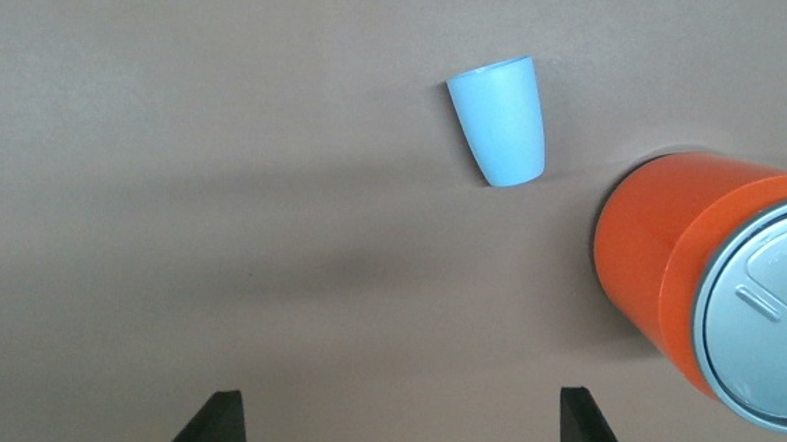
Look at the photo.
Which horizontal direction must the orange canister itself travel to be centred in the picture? left
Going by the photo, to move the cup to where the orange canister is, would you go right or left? right
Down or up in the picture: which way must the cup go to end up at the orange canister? down
